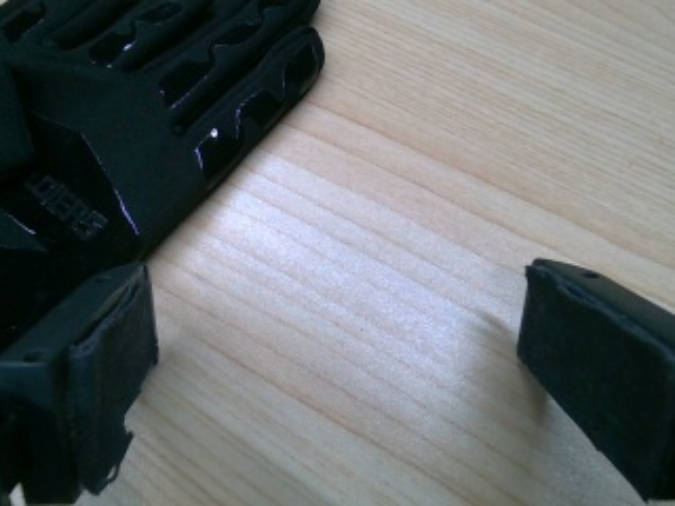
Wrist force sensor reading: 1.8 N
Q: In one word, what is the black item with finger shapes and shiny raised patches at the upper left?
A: Glove
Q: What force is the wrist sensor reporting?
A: The wrist force sensor reads 1.8 N.
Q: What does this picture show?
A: A black glove lies on a light wood-grain surface, with the two dark jaws of a gripper in the foreground.
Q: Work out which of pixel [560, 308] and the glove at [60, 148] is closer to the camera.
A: pixel [560, 308]
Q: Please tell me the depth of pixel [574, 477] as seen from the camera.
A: about 4.3 in
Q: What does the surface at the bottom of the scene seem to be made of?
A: Light-coloured wood
